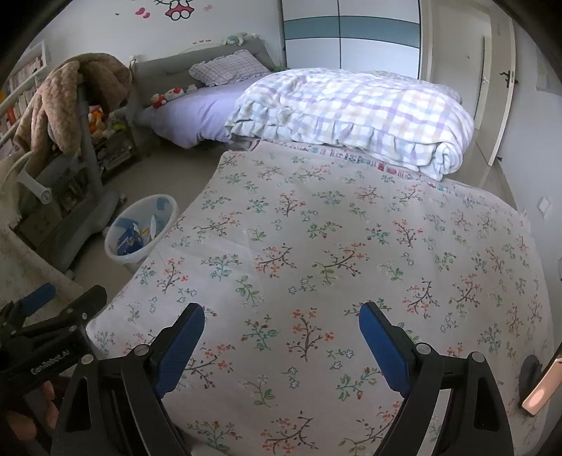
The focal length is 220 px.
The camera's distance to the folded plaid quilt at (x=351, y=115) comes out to 39.7 centimeters.
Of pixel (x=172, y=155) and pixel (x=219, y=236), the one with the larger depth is pixel (x=172, y=155).
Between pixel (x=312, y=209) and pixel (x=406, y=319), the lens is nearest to pixel (x=406, y=319).
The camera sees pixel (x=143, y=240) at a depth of 38.2 centimeters.
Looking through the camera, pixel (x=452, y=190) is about 37.2 centimeters away.
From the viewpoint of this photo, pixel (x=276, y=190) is 38.7 centimeters away.
